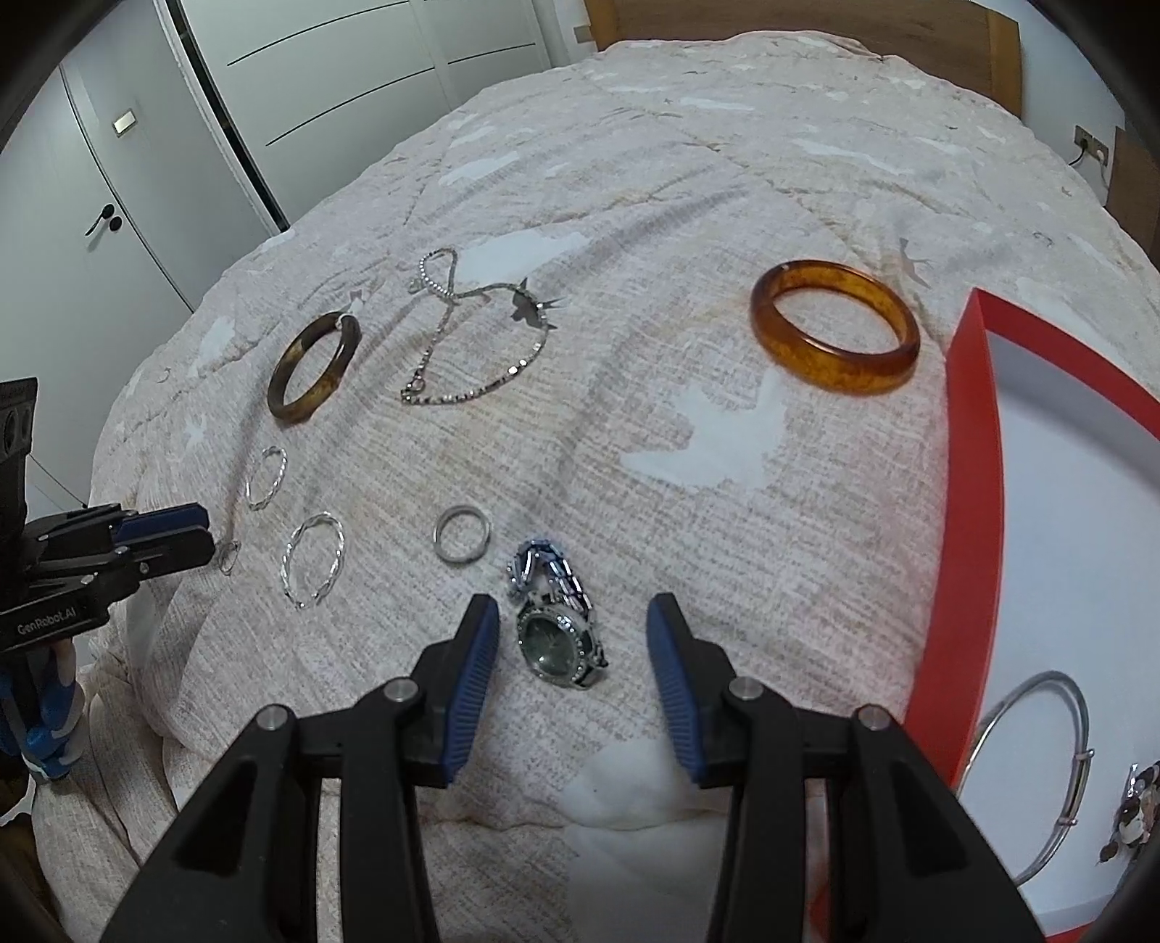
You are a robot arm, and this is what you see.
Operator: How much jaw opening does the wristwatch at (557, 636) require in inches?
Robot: Probably around 0.8 inches.
